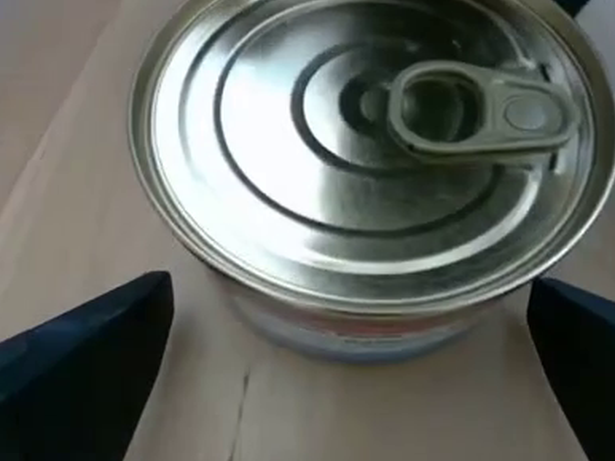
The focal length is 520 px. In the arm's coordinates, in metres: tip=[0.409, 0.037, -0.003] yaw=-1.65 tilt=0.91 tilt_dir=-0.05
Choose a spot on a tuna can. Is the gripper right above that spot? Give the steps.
Tuna can: pixel (375, 114)
Going straight down, the gripper lands at: (351, 299)
Error right in the picture ≈ 0.004 m
Error up in the picture ≈ 0.021 m
Picture right, in the arm's axes = (cos(yaw), sin(yaw)) = (cos(-1.65), sin(-1.65)) = (-0.079, -0.997)
Picture up, in the arm's axes = (-sin(yaw), cos(yaw)) = (0.997, -0.079)
Move = error right × picture right + error up × picture up = 0.004 × (-0.079, -0.997) + 0.021 × (0.997, -0.079) = (0.021, -0.006) m
Target = tip + move = (0.409, 0.037) + (0.021, -0.006) = (0.430, 0.031) m
Length of the move = √(0.021² + (-0.006)²) = 0.022 m
Lined up (within 0.02 m)? 0.022 ≥ 0.02, so no
